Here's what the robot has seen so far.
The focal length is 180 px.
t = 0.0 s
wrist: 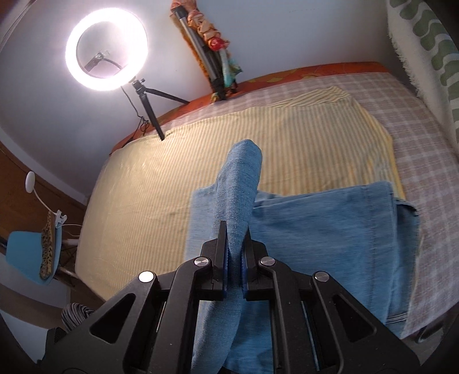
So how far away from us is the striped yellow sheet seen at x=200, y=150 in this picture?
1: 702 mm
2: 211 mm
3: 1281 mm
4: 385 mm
4
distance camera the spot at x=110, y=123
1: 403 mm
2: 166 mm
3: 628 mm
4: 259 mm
3
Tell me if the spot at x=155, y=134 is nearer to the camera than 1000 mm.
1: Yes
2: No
1
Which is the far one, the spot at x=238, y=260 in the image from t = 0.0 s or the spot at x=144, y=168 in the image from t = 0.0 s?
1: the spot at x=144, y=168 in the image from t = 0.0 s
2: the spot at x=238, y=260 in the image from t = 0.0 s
1
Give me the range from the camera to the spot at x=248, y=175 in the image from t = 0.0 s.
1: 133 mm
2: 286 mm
1
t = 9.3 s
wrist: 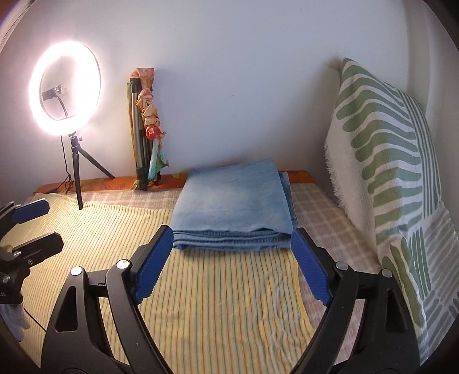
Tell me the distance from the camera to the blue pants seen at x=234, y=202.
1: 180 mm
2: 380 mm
2
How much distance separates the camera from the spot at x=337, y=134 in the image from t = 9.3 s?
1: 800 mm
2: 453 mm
2
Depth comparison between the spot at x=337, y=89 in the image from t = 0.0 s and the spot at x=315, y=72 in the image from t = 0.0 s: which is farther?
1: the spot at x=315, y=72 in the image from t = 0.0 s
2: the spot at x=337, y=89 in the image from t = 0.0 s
1
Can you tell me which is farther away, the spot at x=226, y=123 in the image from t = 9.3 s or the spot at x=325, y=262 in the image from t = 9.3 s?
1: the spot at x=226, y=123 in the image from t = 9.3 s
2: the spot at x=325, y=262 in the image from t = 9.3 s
1
